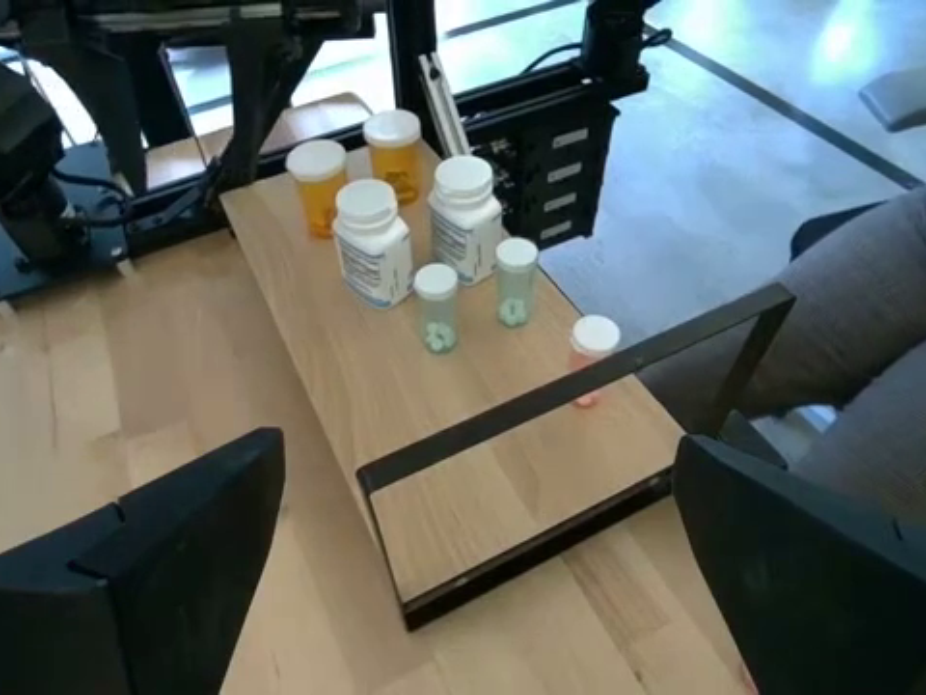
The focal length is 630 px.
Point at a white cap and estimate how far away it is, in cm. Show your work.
Position in the image: (317, 157)
Edges: (291, 173), (341, 148)
Apparent span = √((341 - 291)² + (173 - 148)²) = 56 px
Physical span ≈ 4.3 cm
Distance from the camera = focal length × physical span / apparent span = 630 × 4.3 / 56 = 48.4 cm
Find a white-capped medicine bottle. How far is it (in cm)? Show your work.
Position in the image: (369, 228)
Edges: (361, 180), (386, 307)
Apparent span = √((386 - 361)² + (307 - 180)²) = 129 px
Physical span ≈ 8.9 cm
Distance from the camera = focal length × physical span / apparent span = 630 × 8.9 / 129 = 43.5 cm
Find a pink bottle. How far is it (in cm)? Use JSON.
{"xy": [597, 334], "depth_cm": 35.1}
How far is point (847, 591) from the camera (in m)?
0.068
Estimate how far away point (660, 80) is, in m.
2.245
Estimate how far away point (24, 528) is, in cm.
41.5
